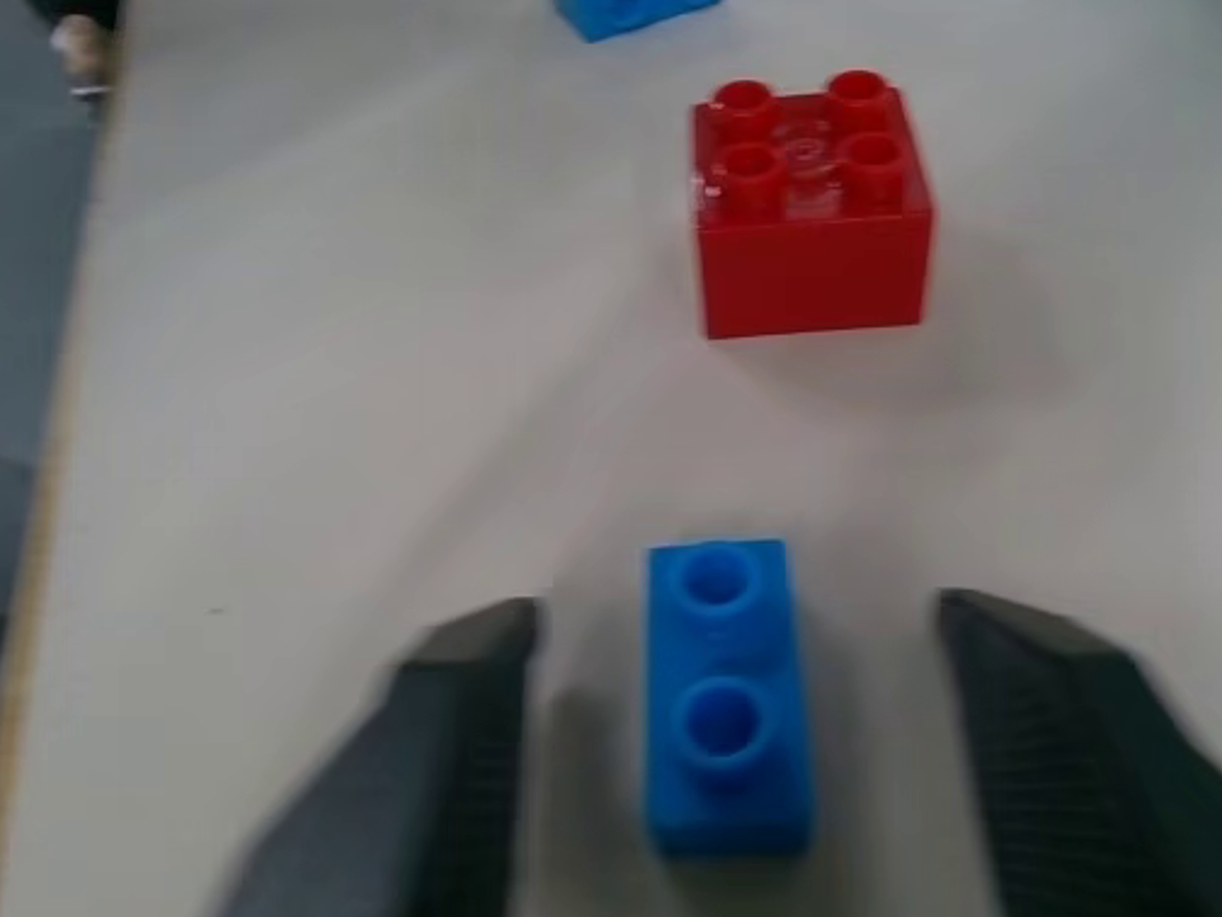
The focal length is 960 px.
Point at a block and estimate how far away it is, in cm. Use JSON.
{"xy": [726, 784], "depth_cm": 8.9}
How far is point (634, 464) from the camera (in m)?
0.134
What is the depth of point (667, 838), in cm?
9.2
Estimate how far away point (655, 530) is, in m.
0.126
